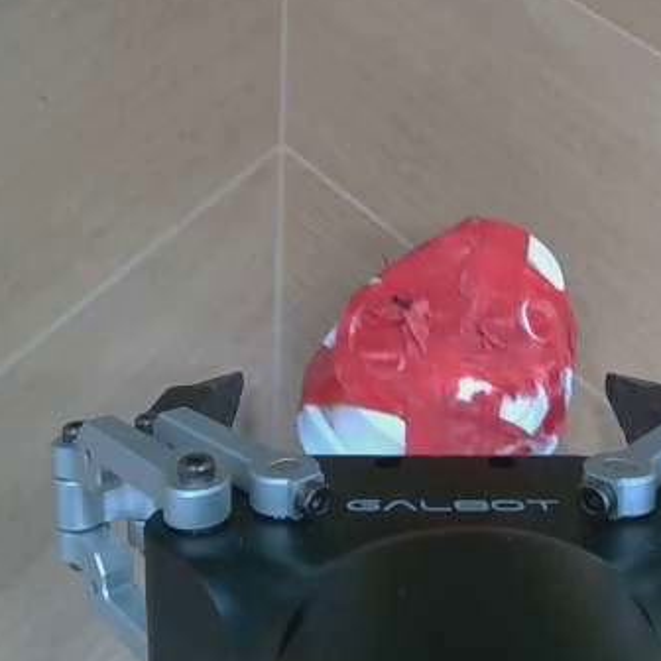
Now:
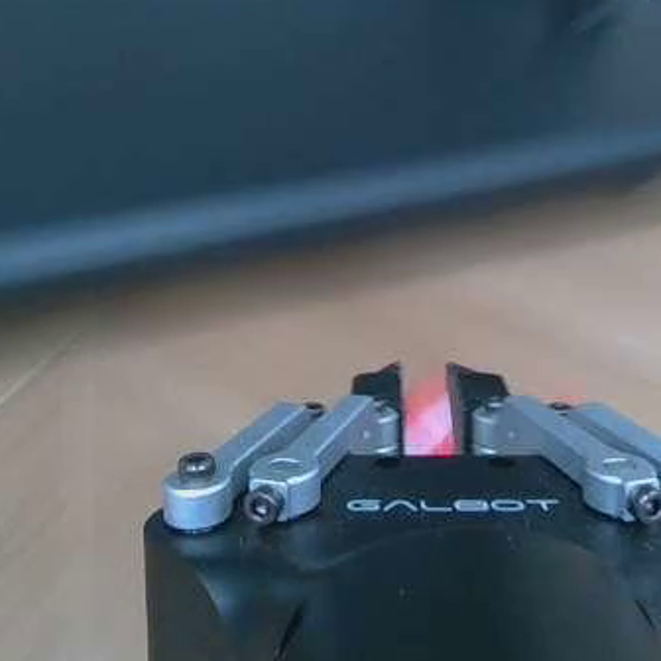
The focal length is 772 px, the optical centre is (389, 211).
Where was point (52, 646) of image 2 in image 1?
[279, 85]
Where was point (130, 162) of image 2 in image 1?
out of view
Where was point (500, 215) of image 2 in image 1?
out of view
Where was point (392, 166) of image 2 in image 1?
out of view
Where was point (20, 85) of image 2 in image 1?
out of view
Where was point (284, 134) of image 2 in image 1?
out of view
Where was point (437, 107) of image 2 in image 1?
out of view
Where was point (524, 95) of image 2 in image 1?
out of view
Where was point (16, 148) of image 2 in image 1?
out of view
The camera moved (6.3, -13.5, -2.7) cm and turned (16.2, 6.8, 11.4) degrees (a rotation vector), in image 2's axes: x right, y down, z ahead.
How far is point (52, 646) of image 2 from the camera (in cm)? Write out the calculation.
In image 1: (279, 85)
Lens distortion: too large to triangulate
Estimated depth ≈ 31.9 cm
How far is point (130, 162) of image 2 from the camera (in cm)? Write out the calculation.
In image 1: out of view, so can't triangulate
Estimated depth ≈ 42.9 cm
